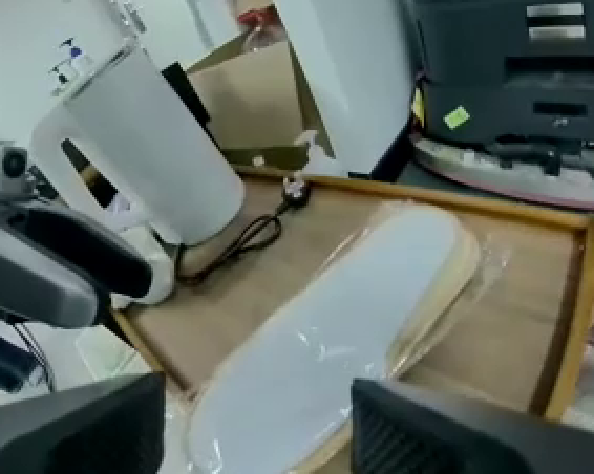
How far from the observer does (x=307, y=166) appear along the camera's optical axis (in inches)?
28.95

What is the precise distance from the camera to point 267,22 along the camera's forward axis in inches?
41.27

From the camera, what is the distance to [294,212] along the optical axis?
1.271ft

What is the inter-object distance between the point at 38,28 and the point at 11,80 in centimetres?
53.1

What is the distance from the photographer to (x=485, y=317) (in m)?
0.214

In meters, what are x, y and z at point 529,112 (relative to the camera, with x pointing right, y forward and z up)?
(0.476, 0.554, 0.246)

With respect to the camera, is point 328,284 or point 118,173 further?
point 118,173

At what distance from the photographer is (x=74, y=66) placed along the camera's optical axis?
0.674m

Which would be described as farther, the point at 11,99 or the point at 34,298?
the point at 11,99

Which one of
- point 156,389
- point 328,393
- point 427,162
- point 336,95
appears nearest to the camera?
point 156,389

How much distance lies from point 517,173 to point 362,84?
1.328ft

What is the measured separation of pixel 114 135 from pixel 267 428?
32.5 centimetres

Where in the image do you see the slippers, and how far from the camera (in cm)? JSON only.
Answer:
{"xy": [324, 345], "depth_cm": 21.6}

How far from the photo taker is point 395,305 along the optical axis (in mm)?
222

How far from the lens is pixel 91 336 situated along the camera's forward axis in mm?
1096

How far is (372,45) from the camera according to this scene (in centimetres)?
71.5

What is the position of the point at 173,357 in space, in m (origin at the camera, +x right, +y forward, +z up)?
(-0.125, 0.300, -0.125)

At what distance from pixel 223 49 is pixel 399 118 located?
0.733m
